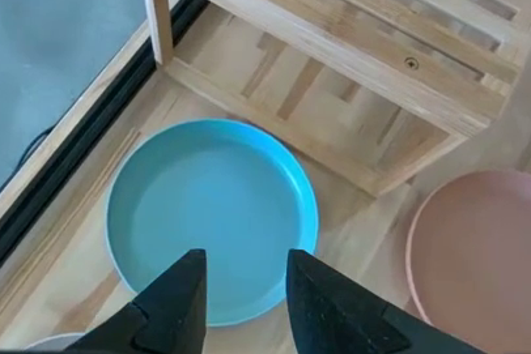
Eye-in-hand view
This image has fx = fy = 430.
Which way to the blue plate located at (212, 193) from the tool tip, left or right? left
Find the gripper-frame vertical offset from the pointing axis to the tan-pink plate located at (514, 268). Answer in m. 0.138 down
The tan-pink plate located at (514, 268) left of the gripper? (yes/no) no
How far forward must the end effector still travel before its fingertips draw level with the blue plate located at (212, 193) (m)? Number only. 0.278
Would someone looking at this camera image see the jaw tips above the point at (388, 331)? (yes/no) yes
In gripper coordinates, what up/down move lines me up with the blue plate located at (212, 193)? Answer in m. 0.079 down
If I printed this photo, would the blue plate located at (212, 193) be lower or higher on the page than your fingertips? higher
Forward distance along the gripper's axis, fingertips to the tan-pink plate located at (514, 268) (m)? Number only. 0.242
